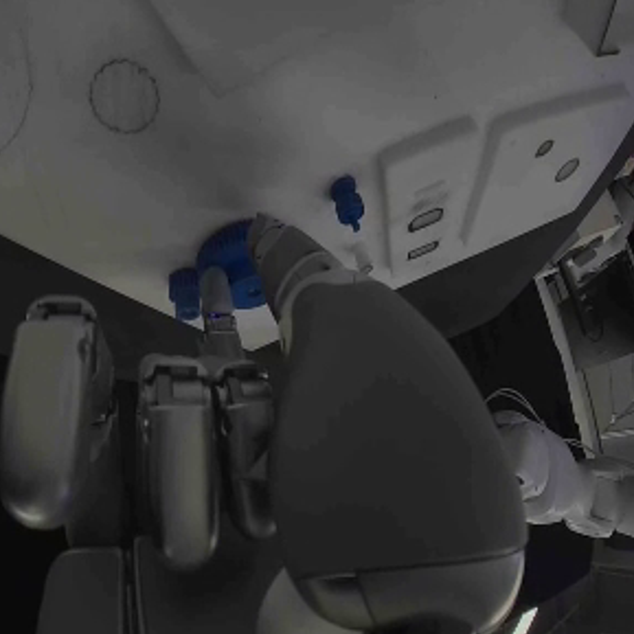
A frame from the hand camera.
Operator: From where this photo was taken, how far away is the surface at [514, 365]? A rough figure will do.
Robot: 1276 millimeters.
Operator: How far from the surface at [119, 220] is the surface at [402, 141]? A rough figure will do.
Robot: 133 millimeters.
Operator: Which of these is closer to the viewer: the surface at [507, 248] or the surface at [119, 220]?
Robot: The surface at [119, 220].
Operator: How far do you reckon the surface at [295, 176] is from the surface at [507, 248]? A rough figure will do.
Robot: 278 millimeters.
Operator: Straight-line distance, the surface at [470, 297] to the surface at [514, 365]? A rough figure will do.
Robot: 1151 millimeters.
Operator: I'm trying to figure out if the surface at [470, 297] or the surface at [295, 176] is closer to the camera. Which?
Robot: The surface at [295, 176].
Operator: Give me the depth of the surface at [402, 141]. A rough figure will do.
Robot: 128 millimeters.
Operator: How far into the scene is the surface at [119, 238], counting from the camera? A rough figure will do.
Robot: 119 millimeters.
